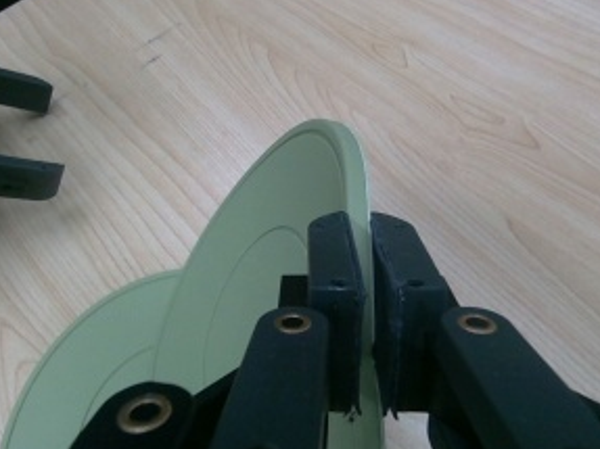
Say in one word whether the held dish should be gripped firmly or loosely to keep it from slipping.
Firmly

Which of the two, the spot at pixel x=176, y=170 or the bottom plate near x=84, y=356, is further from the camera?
The spot at pixel x=176, y=170

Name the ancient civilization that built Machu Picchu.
Machu Picchu was built by the Inca.

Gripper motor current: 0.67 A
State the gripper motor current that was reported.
0.67 A

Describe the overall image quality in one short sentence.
The image is slightly soft and low in resolution, but the main objects are clear.

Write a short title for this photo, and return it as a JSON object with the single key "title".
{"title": "Robot Gripper Holding a Plate over a Wooden Surface"}

